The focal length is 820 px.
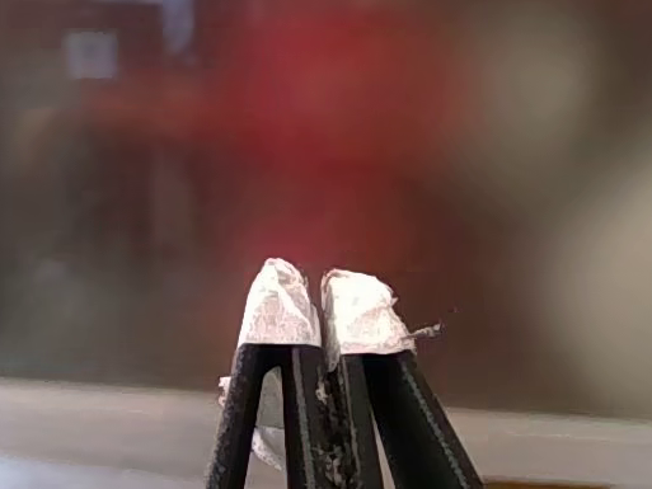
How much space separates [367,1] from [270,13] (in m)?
0.04

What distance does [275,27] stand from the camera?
354 millimetres

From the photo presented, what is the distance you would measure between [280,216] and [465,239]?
8.5 cm

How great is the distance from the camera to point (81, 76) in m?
0.36

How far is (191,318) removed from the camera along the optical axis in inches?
15.51

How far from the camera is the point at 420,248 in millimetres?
382

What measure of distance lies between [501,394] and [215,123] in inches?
7.42

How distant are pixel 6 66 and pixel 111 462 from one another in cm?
19.5

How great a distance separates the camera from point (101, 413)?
15.45 inches

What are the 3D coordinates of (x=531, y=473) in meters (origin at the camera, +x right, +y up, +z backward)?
(0.096, -0.109, -0.391)

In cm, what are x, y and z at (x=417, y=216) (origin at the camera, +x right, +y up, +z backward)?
(3.9, 1.2, -37.7)

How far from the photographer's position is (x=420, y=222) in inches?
14.86

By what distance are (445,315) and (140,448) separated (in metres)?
0.16

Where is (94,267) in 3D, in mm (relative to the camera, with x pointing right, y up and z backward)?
(-112, -11, -384)

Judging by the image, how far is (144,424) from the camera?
0.39m

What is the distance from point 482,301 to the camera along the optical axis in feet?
1.28

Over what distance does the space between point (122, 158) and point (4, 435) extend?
15.3 centimetres

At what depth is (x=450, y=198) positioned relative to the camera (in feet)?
1.23
